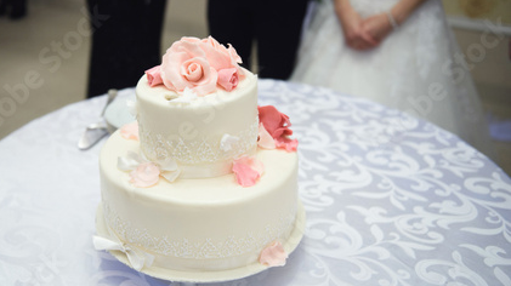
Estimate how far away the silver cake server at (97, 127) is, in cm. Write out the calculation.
Edges: (117, 90), (80, 150)
Physical size ≈ 19.1 cm
Size in pixels = √((117 − 80)² + (150 − 90)²) = 70 px
Focal length ≈ 530 px
Distance from the camera = focal length × physical size ÷ size in pixels = 530 × 19.1 ÷ 70 = 144.6 cm
